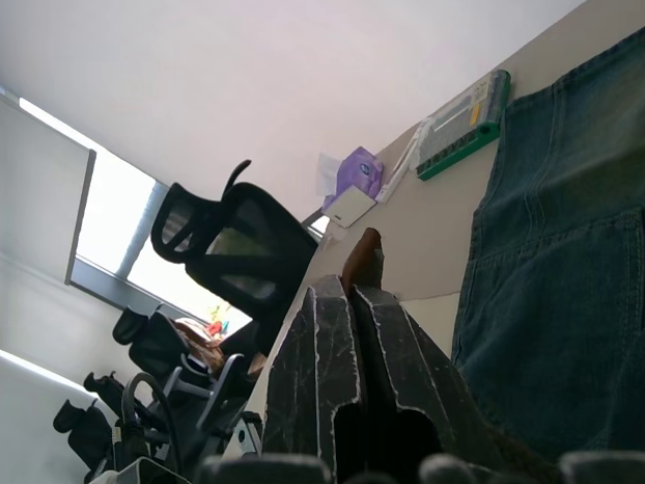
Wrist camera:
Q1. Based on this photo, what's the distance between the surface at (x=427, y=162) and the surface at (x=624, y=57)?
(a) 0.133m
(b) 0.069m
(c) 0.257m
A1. (c)

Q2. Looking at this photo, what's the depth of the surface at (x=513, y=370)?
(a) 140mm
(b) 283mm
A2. (b)

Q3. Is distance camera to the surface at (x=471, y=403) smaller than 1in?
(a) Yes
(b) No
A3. (b)

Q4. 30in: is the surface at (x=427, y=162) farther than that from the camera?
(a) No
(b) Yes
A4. (a)

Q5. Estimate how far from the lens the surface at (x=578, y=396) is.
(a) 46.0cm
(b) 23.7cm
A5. (b)

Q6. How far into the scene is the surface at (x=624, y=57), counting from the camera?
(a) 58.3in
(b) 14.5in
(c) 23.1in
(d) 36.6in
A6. (b)

